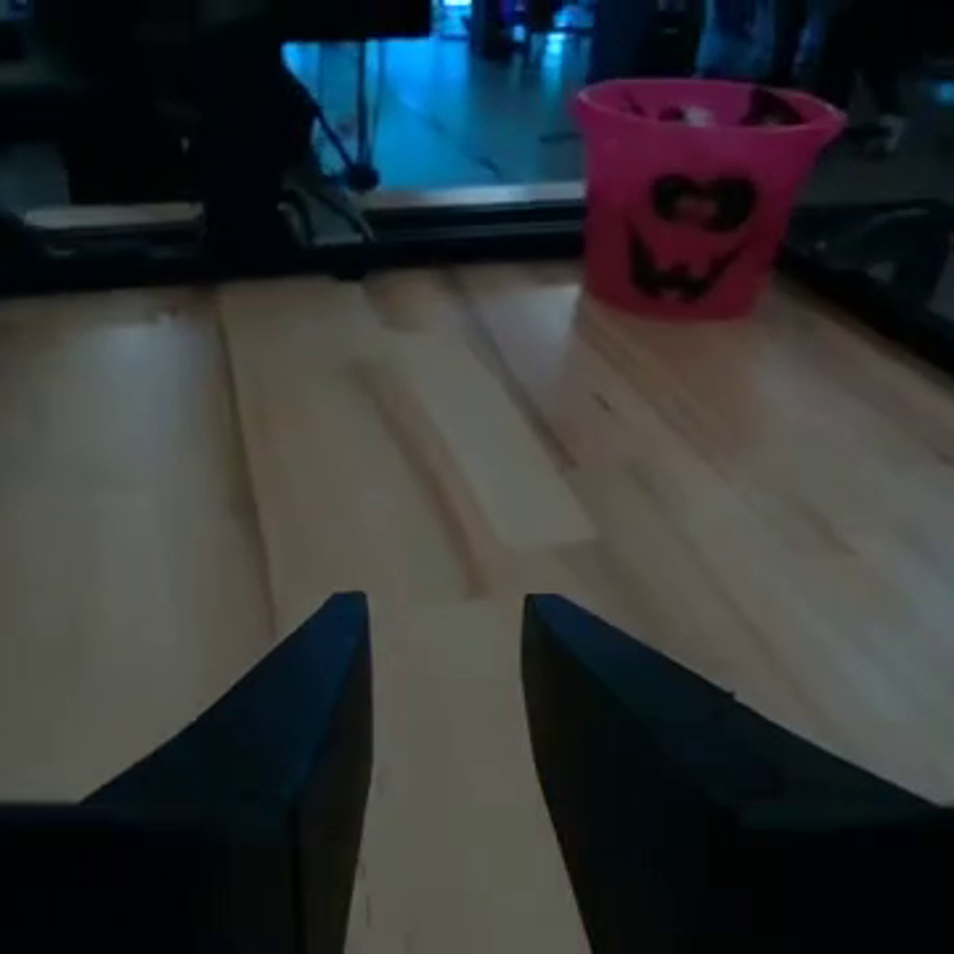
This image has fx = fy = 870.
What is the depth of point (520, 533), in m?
0.349
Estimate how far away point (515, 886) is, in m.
0.224
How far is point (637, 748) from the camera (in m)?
0.071
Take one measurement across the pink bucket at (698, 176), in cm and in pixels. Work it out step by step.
True size ~ 15.6 cm
Edge pixels: (708, 80), (708, 319)
Size in the image = 319 - 80 = 239 px
